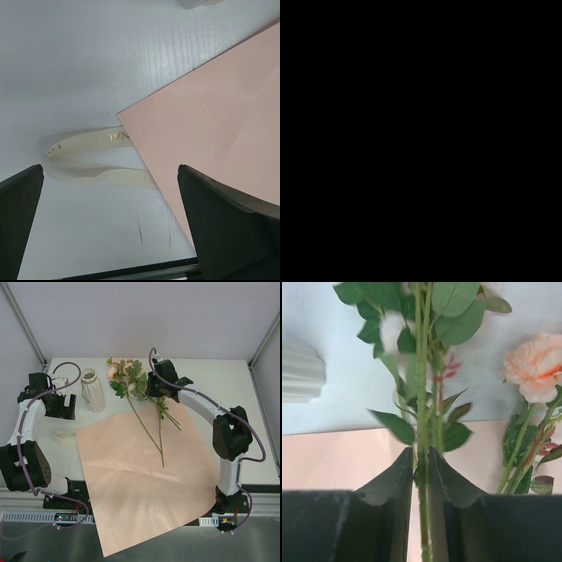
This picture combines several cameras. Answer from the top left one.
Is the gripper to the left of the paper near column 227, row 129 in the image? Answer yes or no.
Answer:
Yes
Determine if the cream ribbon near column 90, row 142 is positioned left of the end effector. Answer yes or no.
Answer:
Yes
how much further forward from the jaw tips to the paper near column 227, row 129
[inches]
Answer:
~3.9in
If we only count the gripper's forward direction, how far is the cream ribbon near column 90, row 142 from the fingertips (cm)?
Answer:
~8.8cm
